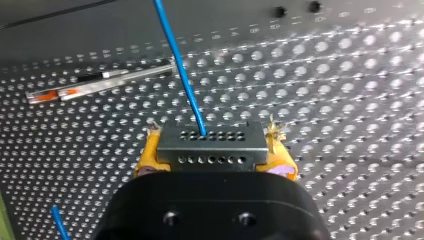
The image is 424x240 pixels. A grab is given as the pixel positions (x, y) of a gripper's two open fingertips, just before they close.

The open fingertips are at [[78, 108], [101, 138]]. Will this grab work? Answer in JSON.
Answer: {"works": false, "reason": "misses"}

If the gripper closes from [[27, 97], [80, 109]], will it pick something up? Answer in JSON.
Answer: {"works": false, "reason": "slips"}

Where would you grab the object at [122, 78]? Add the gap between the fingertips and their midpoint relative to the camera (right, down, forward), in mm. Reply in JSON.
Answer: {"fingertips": [[74, 64], [82, 108]], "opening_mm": 34, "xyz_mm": [-101, -28, 230]}

